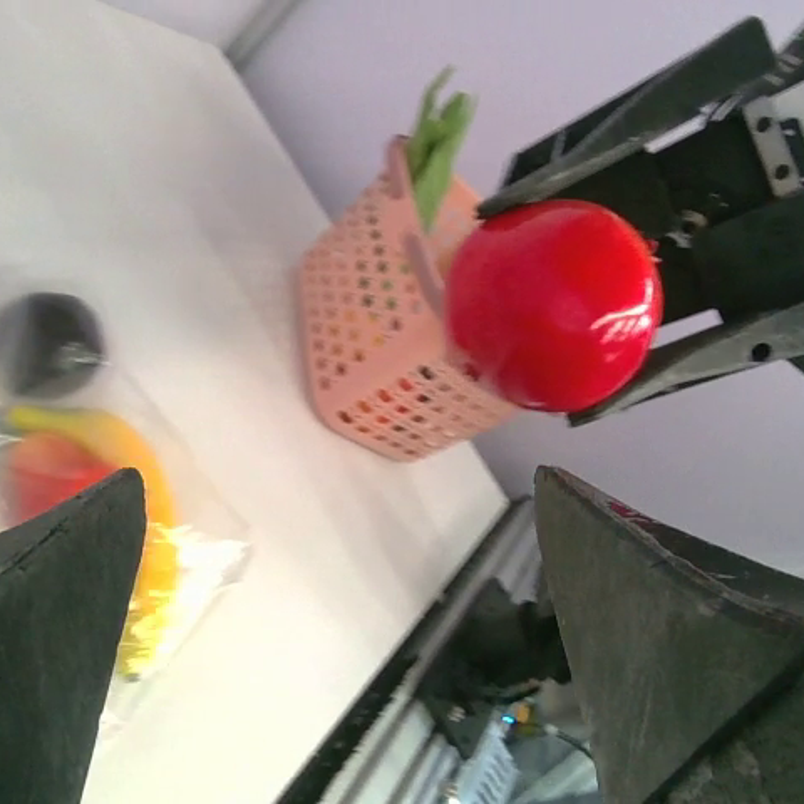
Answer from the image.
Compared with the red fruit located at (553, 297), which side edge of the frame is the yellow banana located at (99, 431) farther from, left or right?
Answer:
Right
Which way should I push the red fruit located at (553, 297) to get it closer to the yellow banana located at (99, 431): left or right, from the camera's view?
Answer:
Left
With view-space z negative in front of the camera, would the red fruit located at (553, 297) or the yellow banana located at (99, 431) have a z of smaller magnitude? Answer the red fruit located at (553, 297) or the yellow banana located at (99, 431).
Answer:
The red fruit
